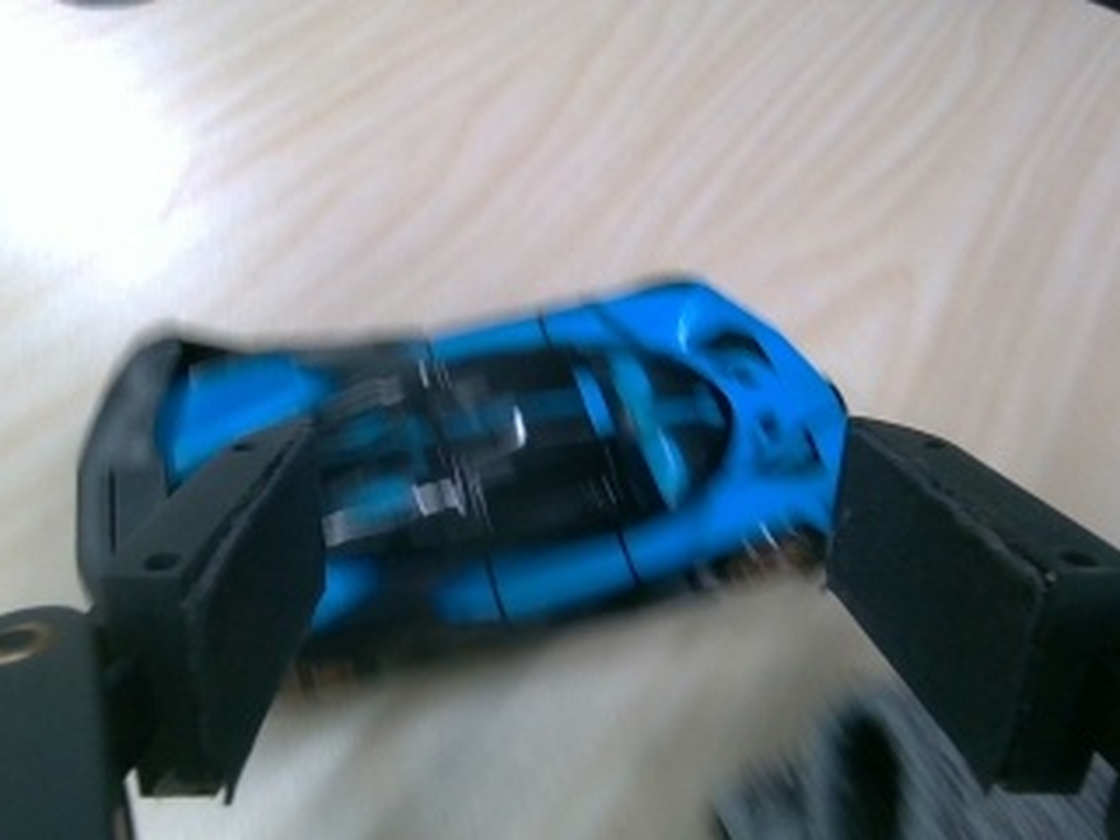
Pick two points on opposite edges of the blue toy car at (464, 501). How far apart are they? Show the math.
True size: about 5.7 cm
Opposite edges: (446, 336), (479, 625)
Size in the image = sqrt((479 - 446)^2 + (625 - 336)^2) = 291 px
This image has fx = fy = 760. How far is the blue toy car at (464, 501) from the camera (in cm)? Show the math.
Distance = focal length * true size / size in the image = 760 * 5.7 / 291 = 14.9 cm
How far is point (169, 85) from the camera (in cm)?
23.2
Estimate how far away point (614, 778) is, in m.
0.14
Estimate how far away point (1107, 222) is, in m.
0.23
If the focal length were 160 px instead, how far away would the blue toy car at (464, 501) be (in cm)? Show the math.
Distance = focal length * true size / size in the image = 160 * 5.7 / 291 = 3.1 cm
